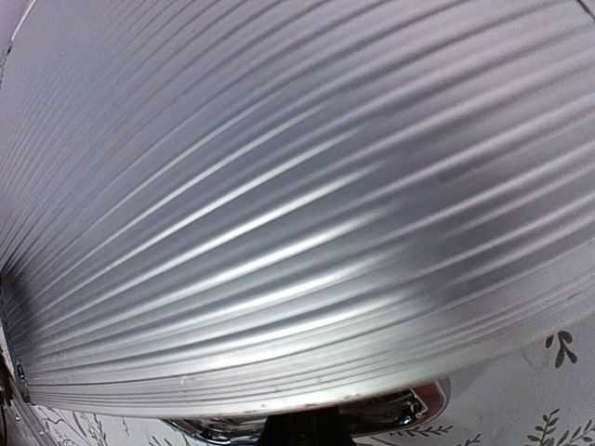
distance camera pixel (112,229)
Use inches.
It's roughly 2.2 in from the lens.
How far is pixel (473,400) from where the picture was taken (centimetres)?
Approximately 7.9 cm.
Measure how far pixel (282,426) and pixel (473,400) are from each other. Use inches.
I get 2.5 in.
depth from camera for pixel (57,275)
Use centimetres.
Pixel (57,275) sits about 6.5 cm away.
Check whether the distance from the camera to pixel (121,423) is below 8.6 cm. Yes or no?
No.
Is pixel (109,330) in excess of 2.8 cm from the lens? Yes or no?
Yes.
